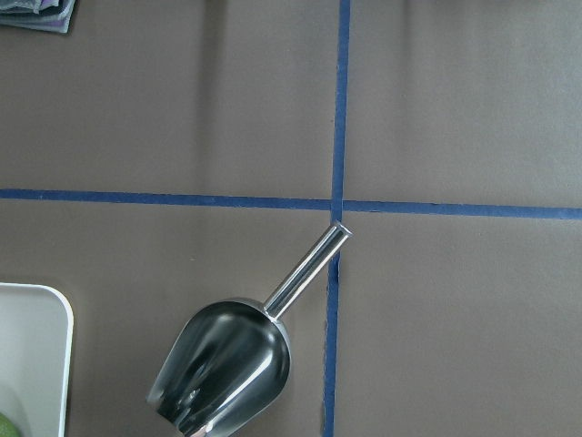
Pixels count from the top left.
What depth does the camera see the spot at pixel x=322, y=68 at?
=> 40.2 centimeters
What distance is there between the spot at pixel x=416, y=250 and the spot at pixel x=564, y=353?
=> 15.6 centimeters
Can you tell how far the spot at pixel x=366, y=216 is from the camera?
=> 38.9 centimeters
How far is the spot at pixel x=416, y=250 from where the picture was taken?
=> 38.4 centimeters
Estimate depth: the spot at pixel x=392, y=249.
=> 38.5 centimeters
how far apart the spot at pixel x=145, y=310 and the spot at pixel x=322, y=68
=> 28.5 centimeters
